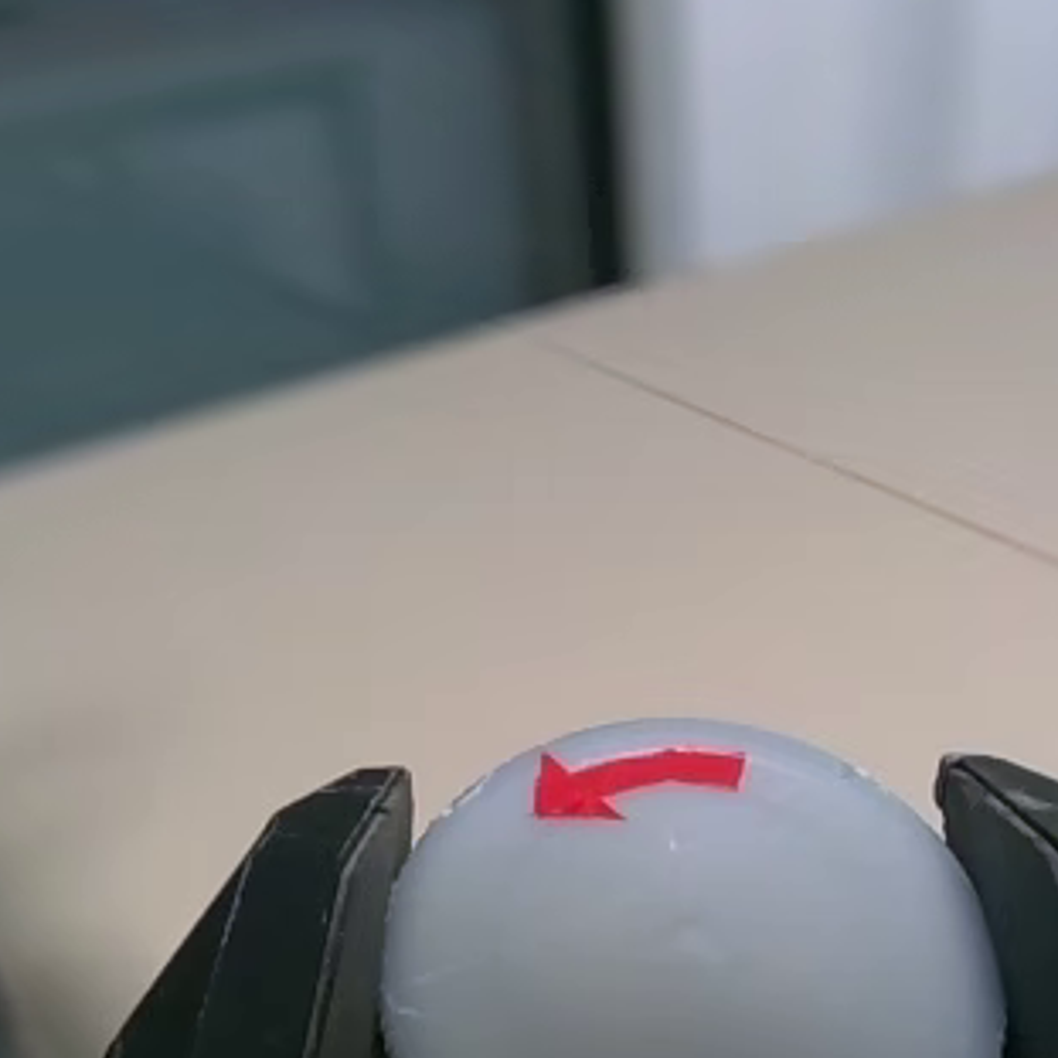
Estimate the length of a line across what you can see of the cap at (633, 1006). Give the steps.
Real span ≈ 4.9 cm
Endpoints: (382, 1006), (1001, 1006)
Apparent span = 1001 - 382 = 619 px
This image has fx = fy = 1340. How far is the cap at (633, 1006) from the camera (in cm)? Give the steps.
Depth = focal length × real span / apparent span = 1340 × 4.9 / 619 = 10.6 cm
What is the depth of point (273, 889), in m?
0.10
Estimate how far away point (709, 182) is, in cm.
138.3
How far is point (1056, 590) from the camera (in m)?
0.52
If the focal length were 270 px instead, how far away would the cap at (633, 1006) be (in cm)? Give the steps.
Depth = focal length × real span / apparent span = 270 × 4.9 / 619 = 2.1 cm
